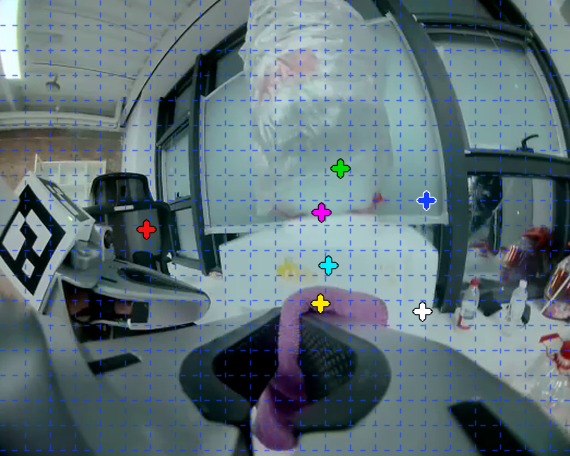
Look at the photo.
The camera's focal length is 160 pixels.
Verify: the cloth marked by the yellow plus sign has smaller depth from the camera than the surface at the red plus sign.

Yep.

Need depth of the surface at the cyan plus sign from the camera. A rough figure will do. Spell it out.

Seven inches.

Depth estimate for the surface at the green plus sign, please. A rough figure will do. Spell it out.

Eight inches.

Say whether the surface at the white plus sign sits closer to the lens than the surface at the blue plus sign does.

Yep.

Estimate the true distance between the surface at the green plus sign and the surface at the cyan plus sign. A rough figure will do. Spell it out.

Five inches.

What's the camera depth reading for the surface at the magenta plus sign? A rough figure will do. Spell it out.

Ten inches.

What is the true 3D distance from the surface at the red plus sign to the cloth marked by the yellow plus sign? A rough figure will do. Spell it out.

Thirty-nine inches.

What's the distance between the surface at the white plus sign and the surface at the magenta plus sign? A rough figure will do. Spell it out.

Seven inches.

